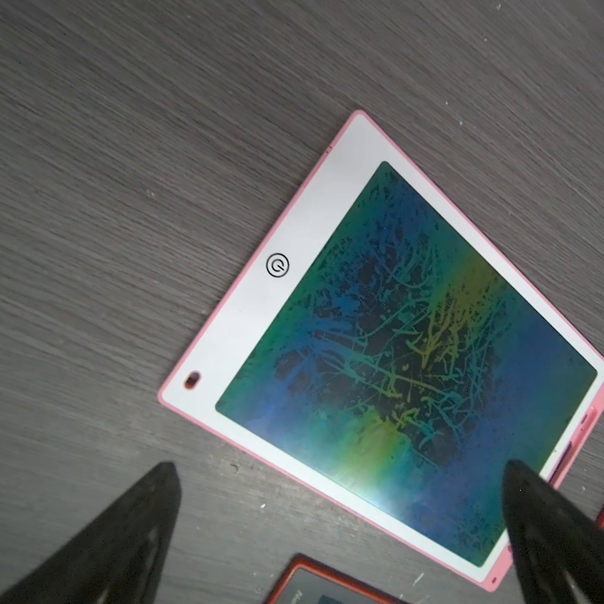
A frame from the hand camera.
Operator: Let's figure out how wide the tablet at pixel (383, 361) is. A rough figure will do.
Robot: 7 inches.
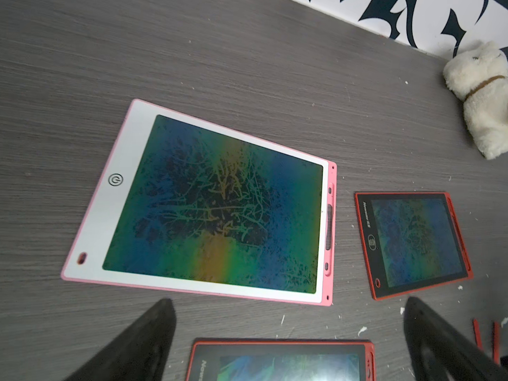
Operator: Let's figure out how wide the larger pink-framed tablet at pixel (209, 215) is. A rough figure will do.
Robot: 8 inches.
